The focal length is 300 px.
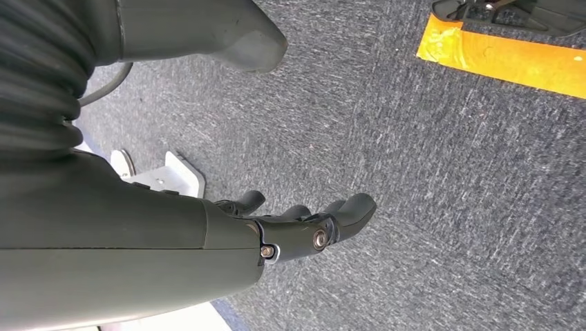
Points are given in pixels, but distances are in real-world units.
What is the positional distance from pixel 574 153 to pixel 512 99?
121 mm

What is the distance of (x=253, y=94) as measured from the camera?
918 millimetres

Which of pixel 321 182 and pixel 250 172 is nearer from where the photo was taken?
pixel 321 182

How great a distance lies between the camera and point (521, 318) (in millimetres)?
547

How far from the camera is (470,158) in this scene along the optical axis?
21.84 inches

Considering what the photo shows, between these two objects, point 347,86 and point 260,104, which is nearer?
point 347,86

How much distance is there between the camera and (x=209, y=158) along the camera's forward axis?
115.0cm

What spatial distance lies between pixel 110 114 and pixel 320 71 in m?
1.589

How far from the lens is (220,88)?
102.4cm

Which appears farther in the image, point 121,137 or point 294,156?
point 121,137

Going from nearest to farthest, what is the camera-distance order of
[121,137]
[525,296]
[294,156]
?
[525,296] < [294,156] < [121,137]

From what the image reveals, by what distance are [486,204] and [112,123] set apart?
6.367ft

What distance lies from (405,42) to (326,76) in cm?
20.3

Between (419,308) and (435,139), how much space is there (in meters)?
0.390

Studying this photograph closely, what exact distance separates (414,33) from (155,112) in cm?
119.4

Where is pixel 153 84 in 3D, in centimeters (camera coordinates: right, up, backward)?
(-63.7, 39.1, -135.6)

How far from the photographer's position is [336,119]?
736mm

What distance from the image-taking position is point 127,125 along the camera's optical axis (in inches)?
64.75

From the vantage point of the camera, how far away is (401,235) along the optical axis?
67.5cm

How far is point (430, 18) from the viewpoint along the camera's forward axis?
21.80 inches

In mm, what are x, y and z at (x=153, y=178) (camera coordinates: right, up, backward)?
(-566, -36, -1207)

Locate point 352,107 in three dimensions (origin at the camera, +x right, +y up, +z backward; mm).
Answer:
(143, 145, -700)

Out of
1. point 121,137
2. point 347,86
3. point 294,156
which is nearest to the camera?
point 347,86
